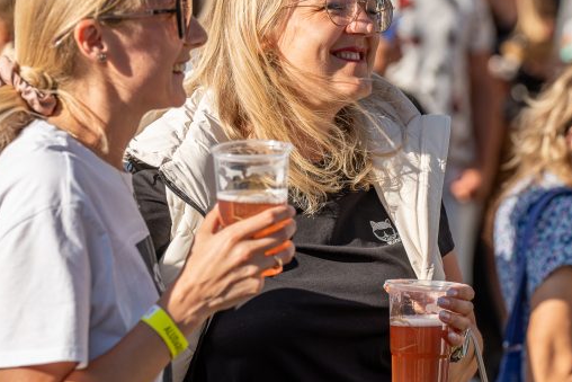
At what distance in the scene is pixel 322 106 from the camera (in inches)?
224

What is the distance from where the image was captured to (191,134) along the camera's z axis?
5399 millimetres

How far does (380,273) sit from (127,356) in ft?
4.10

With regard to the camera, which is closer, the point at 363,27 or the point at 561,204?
the point at 363,27

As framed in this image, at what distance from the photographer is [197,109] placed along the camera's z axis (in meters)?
5.63

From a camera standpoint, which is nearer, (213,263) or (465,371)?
(213,263)

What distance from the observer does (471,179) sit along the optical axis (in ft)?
43.2

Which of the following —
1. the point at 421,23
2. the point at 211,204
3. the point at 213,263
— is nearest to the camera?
the point at 213,263

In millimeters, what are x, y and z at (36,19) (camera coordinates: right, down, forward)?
(-435, -299, 4723)

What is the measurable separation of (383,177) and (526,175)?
1791 millimetres

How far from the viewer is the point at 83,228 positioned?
4.37 m

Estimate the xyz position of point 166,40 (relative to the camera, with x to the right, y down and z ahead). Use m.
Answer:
(-0.21, -0.27, 4.78)

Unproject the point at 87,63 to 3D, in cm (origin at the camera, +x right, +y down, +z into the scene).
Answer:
(-34, -22, 469)

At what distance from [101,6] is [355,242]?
43.0 inches

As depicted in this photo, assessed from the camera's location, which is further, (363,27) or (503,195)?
(503,195)

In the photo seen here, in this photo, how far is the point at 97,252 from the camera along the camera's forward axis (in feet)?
14.4

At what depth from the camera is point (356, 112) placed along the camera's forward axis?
587cm

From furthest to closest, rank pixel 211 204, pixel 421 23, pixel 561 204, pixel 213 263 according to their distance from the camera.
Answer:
1. pixel 421 23
2. pixel 561 204
3. pixel 211 204
4. pixel 213 263

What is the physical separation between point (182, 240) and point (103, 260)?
2.80 feet

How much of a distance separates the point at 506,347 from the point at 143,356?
8.95 feet

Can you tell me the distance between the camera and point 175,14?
480 cm

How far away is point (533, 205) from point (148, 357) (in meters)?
2.66

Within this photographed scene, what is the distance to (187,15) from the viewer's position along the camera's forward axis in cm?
489
